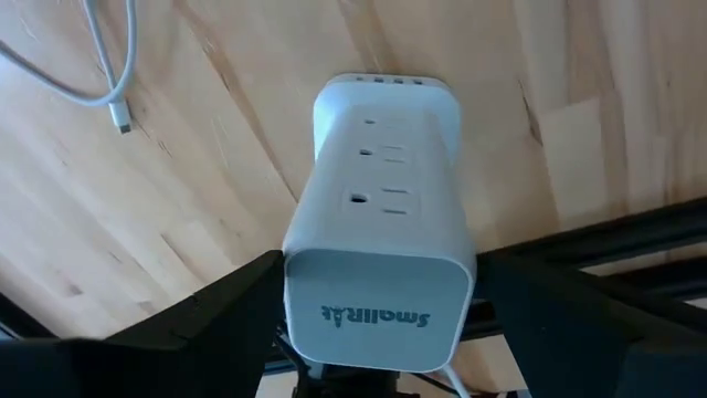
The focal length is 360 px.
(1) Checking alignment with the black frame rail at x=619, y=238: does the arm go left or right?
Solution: Pretty sure it's right.
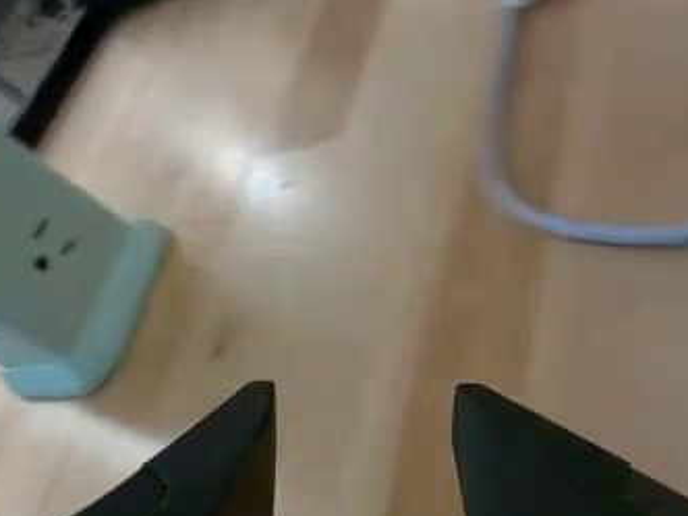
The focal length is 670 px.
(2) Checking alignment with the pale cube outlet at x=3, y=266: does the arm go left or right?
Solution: Pretty sure it's left.
